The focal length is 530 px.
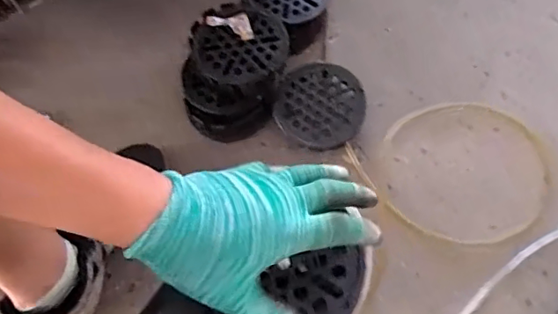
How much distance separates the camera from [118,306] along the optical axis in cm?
78.9

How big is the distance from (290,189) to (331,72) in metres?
0.425

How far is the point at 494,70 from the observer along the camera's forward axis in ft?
2.697

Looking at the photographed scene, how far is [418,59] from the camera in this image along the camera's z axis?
0.871 meters

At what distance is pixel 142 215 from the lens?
0.344 meters

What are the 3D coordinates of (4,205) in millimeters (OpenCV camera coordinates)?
(-155, 28, 327)

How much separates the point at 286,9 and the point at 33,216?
592 mm

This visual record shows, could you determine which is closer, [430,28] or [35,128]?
[35,128]

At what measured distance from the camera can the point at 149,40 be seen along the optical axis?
911 mm

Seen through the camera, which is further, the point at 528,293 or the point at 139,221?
the point at 528,293

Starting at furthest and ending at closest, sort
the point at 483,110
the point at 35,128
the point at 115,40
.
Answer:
the point at 115,40 > the point at 483,110 > the point at 35,128

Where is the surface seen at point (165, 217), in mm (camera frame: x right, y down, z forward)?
(-71, 39, 352)

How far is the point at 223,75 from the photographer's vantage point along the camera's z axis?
0.754m

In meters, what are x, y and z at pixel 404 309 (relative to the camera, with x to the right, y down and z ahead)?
(0.173, 0.210, 0.719)

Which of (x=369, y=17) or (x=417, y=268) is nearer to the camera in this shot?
(x=417, y=268)

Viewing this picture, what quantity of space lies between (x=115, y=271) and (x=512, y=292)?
55.6cm

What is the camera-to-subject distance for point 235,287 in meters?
0.371

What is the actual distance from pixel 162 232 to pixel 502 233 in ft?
1.823

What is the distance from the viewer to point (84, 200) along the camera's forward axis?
0.330 meters

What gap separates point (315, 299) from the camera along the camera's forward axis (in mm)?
434

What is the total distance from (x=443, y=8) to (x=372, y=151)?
0.284 meters

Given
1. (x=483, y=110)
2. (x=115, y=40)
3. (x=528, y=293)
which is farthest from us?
(x=115, y=40)

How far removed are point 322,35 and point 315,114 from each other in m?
0.139
